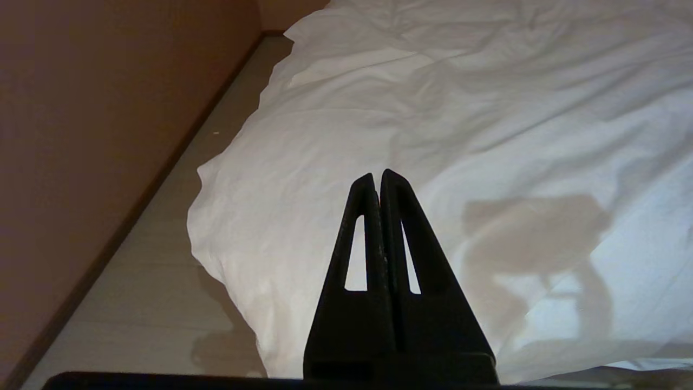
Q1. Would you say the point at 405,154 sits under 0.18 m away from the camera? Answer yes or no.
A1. no

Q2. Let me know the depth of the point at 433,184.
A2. 0.404 m, roughly.

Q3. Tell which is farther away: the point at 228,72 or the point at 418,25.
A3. I'd go with the point at 228,72.

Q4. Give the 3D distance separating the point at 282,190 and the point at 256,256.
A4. Approximately 0.086 m.

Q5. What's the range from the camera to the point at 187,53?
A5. Depth: 1.366 m.

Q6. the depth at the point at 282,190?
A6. 0.441 m.

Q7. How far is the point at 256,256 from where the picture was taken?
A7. The point at 256,256 sits about 0.432 m away.

